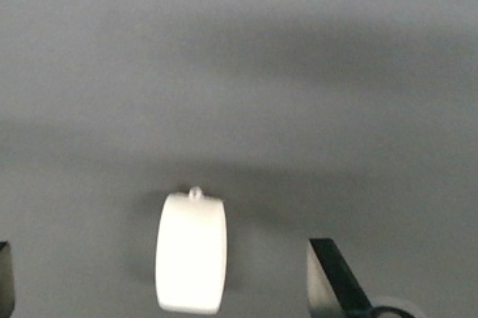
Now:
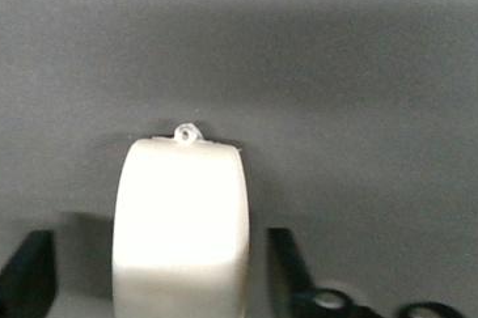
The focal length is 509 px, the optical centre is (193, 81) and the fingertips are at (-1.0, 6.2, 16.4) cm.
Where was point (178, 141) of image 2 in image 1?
[191, 199]
